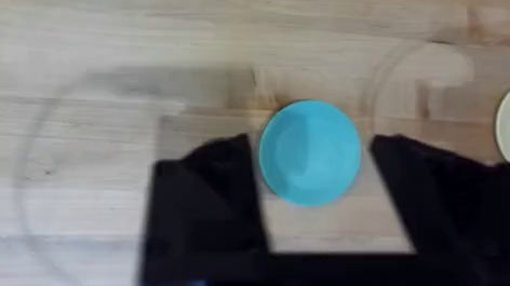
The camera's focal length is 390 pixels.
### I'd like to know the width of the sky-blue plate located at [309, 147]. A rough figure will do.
~11 cm

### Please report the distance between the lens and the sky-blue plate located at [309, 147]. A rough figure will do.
~43 cm

